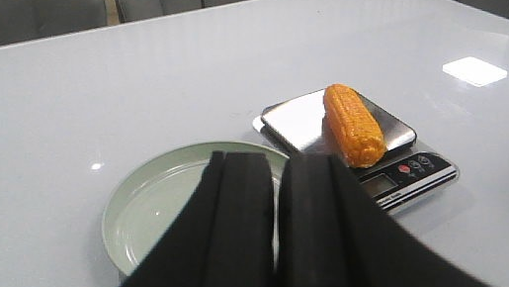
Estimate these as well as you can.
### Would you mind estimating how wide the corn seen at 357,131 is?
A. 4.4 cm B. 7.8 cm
A

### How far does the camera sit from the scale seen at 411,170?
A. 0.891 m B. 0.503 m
B

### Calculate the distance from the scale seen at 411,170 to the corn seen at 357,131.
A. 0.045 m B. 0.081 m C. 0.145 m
B

